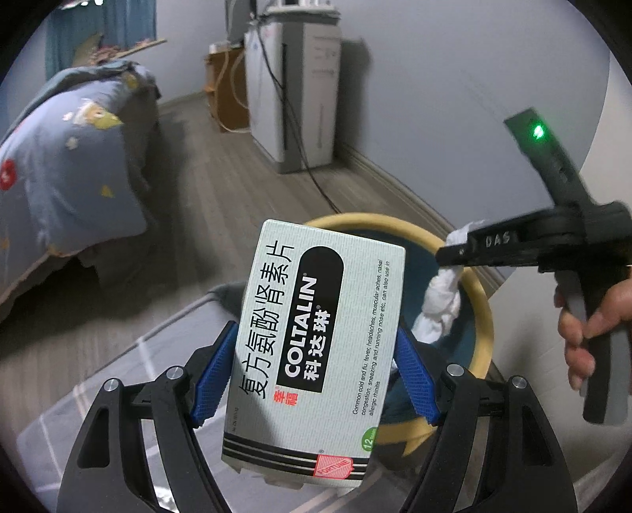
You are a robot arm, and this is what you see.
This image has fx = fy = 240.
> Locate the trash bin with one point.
(x=484, y=316)
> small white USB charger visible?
nope
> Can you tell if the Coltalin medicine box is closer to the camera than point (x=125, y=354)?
yep
